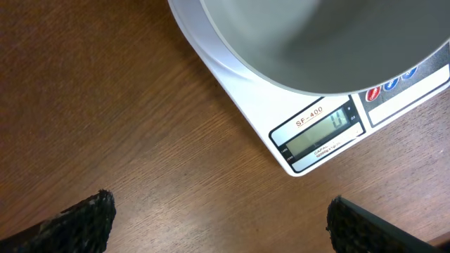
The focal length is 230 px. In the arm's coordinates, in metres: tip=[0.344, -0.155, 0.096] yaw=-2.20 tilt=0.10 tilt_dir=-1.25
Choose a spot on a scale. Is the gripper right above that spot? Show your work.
Scale: pixel (308, 126)
Going straight down, the gripper lands at: (217, 121)
Error right in the picture ≈ 0.071 m
Error up in the picture ≈ 0.001 m
Picture right, in the arm's axes = (cos(yaw), sin(yaw)) = (cos(-2.20), sin(-2.20)) = (-0.589, -0.808)
Picture up, in the arm's axes = (-sin(yaw), cos(yaw)) = (0.808, -0.589)
Move = error right * picture right + error up * picture up = 0.071 * (-0.589, -0.808) + 0.001 * (0.808, -0.589) = (-0.041, -0.058) m
New position = tip + move = (0.344, -0.155) + (-0.041, -0.058) = (0.303, -0.213) m
Distance to move = sqrt((-0.041)^2 + (-0.058)^2) = 0.071 m
Lined up (within 0.02 m)? 0.071 >= 0.02, so no
